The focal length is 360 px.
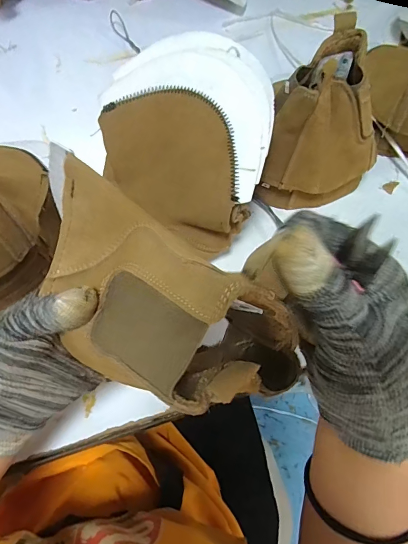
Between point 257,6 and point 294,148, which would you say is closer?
point 294,148

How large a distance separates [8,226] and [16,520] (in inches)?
13.13

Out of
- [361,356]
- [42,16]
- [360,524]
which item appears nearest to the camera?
[361,356]

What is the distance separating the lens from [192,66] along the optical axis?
356 mm

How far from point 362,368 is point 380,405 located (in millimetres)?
26

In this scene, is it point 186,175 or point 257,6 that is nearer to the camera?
point 186,175

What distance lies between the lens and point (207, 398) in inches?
6.88

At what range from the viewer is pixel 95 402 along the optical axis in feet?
1.22

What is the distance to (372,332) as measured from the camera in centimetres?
16.3

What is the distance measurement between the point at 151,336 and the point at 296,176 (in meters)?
0.30

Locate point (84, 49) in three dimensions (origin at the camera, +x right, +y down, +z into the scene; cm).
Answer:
(-21.0, -39.2, 63.6)

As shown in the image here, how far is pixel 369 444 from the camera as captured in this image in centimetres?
19.8

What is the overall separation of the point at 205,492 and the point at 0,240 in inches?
15.15

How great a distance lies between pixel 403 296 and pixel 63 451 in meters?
0.34

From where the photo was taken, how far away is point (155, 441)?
0.52 m

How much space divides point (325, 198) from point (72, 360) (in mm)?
371

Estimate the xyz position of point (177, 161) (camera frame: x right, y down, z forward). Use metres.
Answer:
(-0.027, -0.112, 0.367)

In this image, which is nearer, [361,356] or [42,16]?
[361,356]

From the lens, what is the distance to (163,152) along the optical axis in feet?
1.21

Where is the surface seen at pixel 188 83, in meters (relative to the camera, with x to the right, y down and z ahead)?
(-0.016, -0.187, 0.358)

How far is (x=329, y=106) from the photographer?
0.35m

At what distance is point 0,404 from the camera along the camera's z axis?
0.802ft

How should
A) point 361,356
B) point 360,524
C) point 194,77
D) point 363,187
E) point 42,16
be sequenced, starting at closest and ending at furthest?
1. point 361,356
2. point 360,524
3. point 194,77
4. point 363,187
5. point 42,16
